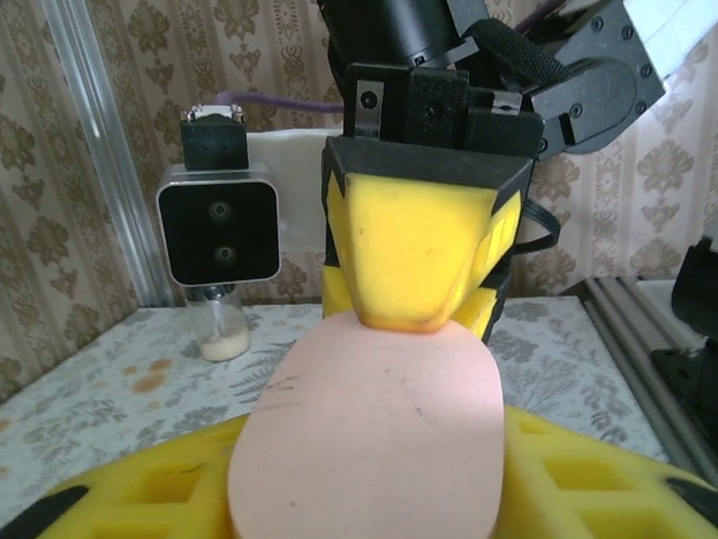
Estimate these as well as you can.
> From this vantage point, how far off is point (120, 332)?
27.4 inches
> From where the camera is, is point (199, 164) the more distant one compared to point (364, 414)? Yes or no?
yes
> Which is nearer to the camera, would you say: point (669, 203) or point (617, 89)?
point (617, 89)
